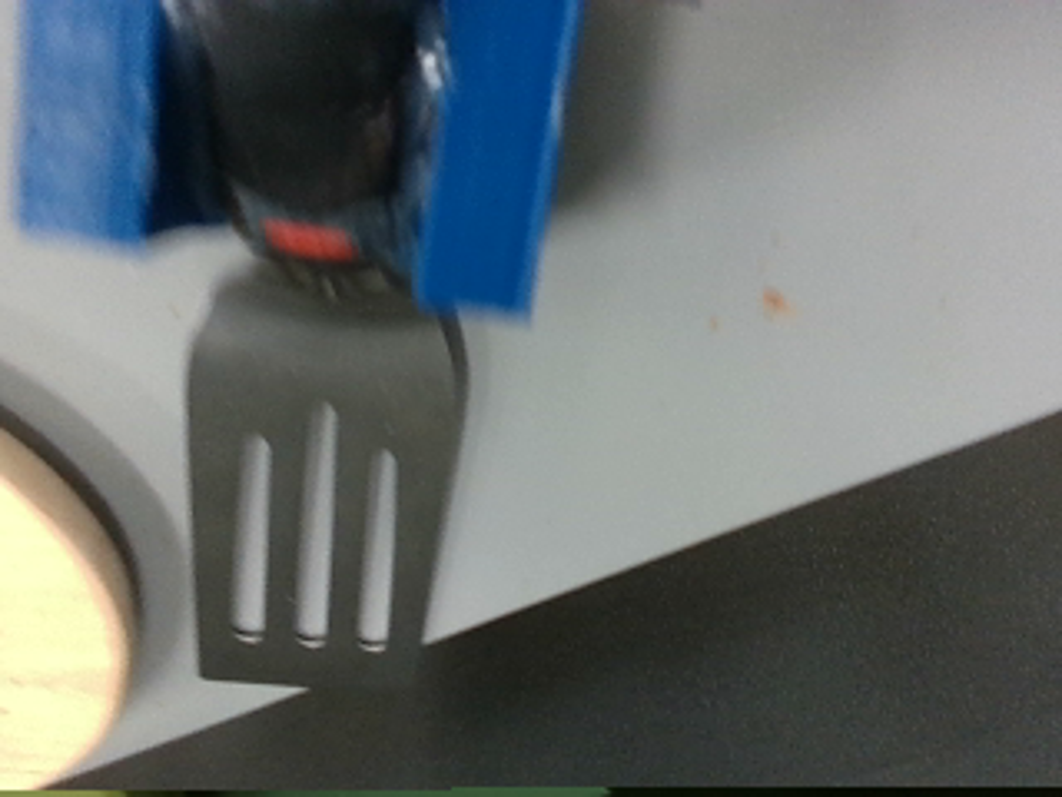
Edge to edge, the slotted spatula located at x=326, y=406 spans 0.04 metres.
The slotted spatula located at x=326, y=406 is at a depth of 0.17 metres.
